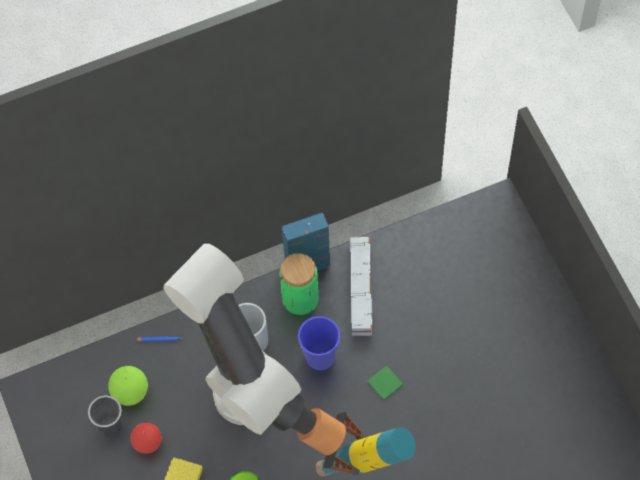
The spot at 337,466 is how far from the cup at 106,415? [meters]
0.56 m
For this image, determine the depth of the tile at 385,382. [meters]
3.35 m
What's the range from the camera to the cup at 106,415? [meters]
3.33 m
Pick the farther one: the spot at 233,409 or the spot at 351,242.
the spot at 351,242
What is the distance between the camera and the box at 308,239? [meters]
3.31 m
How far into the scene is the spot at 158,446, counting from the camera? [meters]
3.28 m
